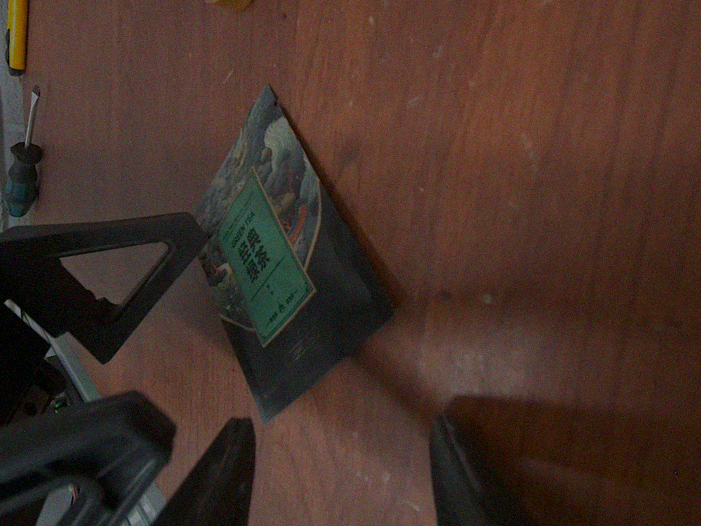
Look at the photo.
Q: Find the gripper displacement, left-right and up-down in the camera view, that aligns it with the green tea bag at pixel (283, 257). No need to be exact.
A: The move is 2 cm left and 2 cm up.
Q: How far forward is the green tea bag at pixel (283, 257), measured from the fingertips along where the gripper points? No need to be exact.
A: Roughly 5 cm ahead of the tips.
